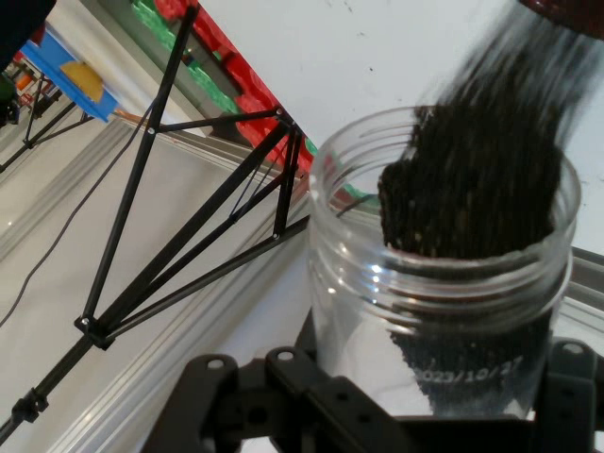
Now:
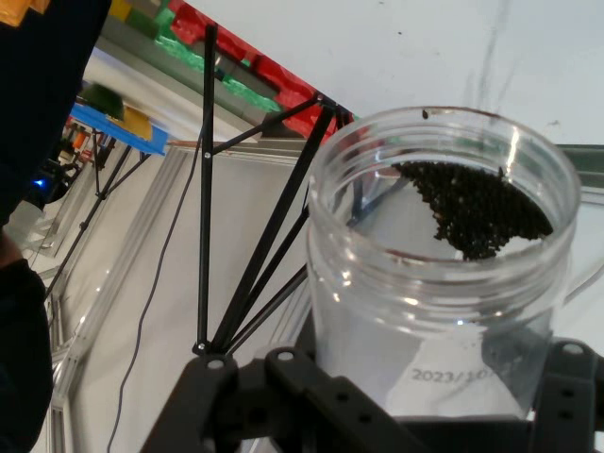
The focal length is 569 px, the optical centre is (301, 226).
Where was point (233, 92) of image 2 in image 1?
[196, 81]
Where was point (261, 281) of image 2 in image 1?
[168, 272]
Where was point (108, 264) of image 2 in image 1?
[13, 215]
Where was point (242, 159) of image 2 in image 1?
[183, 150]
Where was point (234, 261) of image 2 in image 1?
[146, 248]
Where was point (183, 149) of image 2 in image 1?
[128, 123]
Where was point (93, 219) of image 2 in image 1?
[13, 165]
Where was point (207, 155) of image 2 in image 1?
[150, 130]
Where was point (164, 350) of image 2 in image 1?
[45, 318]
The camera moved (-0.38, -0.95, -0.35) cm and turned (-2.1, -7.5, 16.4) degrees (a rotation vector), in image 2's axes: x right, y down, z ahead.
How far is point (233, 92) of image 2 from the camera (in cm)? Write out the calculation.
In image 1: (196, 81)
Lens distortion: small
Corrected for the turn = (196, 81) rotated by (2.1, 7.5, -16.4) degrees = (231, 87)
Parallax in y = 87 - 92 = -5 px, too small to triangulate
Depth ~ 115.2 cm
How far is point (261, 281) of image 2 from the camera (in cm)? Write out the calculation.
In image 1: (168, 272)
Lens distortion: small
Corrected for the turn = (168, 272) rotated by (2.1, 7.5, -16.4) degrees = (259, 275)
Parallax in y = 275 - 281 = -6 px, too small to triangulate
Depth ~ 92.0 cm
